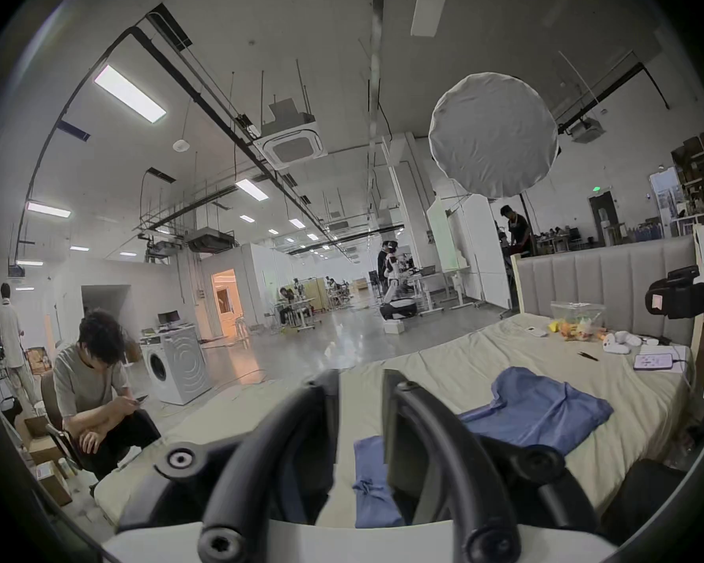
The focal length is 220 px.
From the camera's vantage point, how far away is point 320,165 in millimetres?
6989

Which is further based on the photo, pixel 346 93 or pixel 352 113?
pixel 352 113

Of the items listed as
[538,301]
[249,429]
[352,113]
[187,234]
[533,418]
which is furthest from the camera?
[187,234]

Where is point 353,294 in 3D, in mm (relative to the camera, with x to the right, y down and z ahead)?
(45, 444, 7519)

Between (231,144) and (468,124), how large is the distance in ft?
19.396

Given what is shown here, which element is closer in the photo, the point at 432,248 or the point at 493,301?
the point at 493,301

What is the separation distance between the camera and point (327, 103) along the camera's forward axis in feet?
14.124

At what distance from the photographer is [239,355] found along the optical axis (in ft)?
13.933

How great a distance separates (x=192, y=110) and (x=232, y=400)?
18.054 ft

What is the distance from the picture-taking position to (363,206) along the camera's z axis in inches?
322.11

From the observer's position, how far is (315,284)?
7512mm

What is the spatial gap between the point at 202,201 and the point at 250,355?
152.42 inches

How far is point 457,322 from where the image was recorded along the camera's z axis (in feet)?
9.922

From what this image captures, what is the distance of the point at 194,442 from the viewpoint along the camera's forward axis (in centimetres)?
60.6

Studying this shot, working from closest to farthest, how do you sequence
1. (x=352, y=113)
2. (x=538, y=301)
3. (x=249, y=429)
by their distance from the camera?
(x=249, y=429) → (x=538, y=301) → (x=352, y=113)

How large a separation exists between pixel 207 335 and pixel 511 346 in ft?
26.587

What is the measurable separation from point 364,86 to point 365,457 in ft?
19.672

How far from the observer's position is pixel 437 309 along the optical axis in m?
4.088

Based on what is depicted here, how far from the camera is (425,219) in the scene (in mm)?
6065

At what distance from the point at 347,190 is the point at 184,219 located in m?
6.131

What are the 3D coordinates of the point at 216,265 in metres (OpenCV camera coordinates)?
(-4.765, -0.517, 7.053)

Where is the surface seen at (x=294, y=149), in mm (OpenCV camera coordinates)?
(-965, -2157, 3222)

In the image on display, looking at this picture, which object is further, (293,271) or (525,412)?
(293,271)
